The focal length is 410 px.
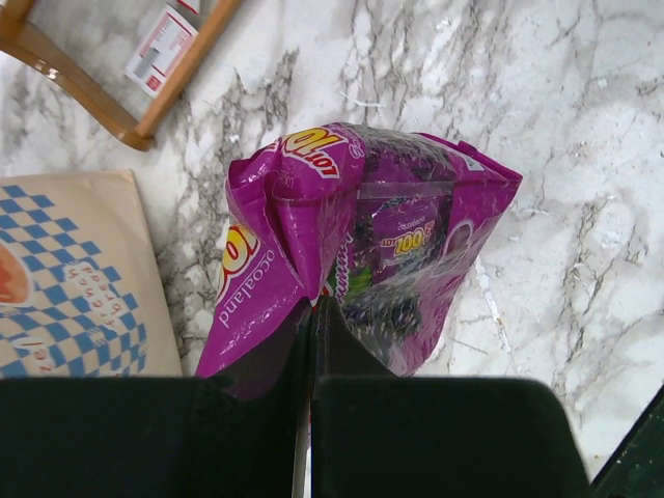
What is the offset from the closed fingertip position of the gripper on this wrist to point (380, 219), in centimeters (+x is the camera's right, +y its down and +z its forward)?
(2.4, -3.1, 0.1)

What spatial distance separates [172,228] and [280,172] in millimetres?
288

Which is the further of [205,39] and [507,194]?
[205,39]

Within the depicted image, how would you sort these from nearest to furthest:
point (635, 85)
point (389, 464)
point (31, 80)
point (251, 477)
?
point (389, 464), point (251, 477), point (635, 85), point (31, 80)

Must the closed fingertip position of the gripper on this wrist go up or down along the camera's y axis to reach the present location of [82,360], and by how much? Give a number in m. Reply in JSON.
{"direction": "down", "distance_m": 0.042}

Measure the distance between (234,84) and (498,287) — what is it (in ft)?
0.918

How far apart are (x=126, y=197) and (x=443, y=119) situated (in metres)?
0.282

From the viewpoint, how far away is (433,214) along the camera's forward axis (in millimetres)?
164

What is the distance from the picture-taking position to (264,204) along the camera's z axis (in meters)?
0.124

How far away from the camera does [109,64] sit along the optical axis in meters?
0.373

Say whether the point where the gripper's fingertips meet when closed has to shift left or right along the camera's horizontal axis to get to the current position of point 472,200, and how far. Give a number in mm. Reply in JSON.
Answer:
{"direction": "right", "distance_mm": 66}

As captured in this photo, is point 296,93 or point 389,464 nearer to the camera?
point 389,464

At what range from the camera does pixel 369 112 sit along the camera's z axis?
1.080 ft

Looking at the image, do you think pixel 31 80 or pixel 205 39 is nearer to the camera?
pixel 205 39

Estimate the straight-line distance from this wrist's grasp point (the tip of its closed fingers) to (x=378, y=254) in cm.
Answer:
3.0

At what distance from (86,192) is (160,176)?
69 mm

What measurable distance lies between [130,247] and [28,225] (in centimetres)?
7.5

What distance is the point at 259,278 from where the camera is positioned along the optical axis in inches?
5.62

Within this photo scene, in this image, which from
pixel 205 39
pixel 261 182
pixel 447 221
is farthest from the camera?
pixel 205 39

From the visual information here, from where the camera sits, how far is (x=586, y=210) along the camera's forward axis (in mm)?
304

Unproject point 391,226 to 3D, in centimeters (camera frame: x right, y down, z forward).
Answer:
(2.1, -1.1, 15.5)

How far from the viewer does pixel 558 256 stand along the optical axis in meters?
0.312

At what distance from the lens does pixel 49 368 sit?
20.8cm

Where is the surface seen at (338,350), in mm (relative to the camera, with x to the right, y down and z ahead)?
(1, 22, 92)

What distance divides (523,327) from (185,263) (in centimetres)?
30.3

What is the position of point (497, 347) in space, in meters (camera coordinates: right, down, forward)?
(0.132, 0.076, 0.331)

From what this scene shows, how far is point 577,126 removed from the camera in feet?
0.979
